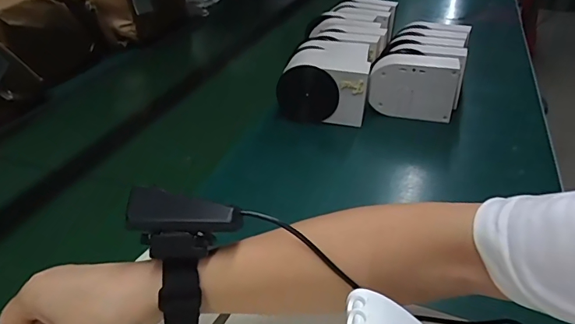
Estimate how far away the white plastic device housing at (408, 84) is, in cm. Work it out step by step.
Edges: (368, 88), (458, 88)
True span: about 14.5 cm
Span in pixels = 458 - 368 = 90 px
Focal length: about 450 px
Distance = focal length * true span / span in pixels = 450 * 14.5 / 90 = 72.5 cm
